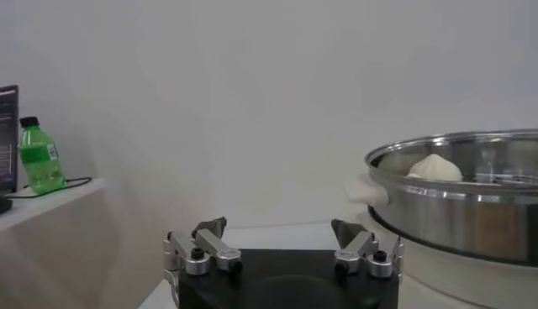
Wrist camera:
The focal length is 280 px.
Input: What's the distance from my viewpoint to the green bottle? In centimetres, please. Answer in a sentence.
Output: From the lens, the green bottle is about 59.2 cm away.
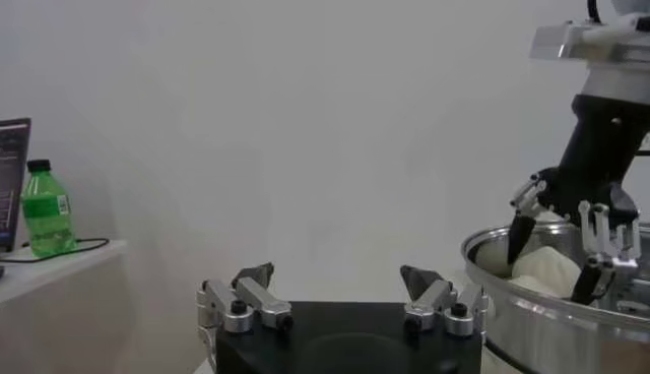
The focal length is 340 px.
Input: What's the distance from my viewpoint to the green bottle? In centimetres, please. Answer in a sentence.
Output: From the lens, the green bottle is about 57.1 cm away.
